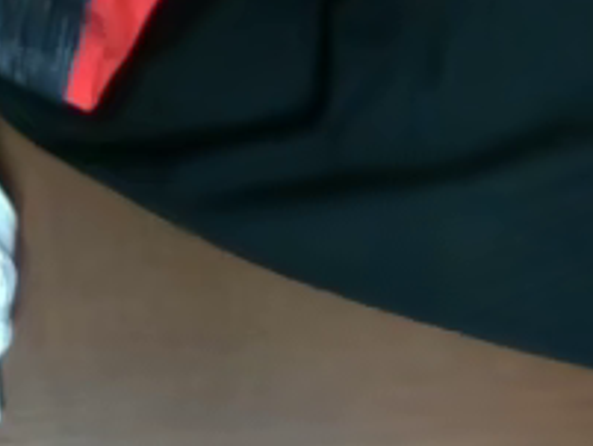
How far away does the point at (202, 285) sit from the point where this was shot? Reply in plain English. Roughly 34.7 cm from the viewpoint.
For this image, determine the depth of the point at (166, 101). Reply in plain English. About 34.1 cm from the camera.
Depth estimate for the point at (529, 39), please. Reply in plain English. Depth: 36.4 cm.
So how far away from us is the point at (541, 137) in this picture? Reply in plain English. Approximately 36.4 cm.
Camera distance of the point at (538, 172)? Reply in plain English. It's roughly 36.2 cm from the lens.
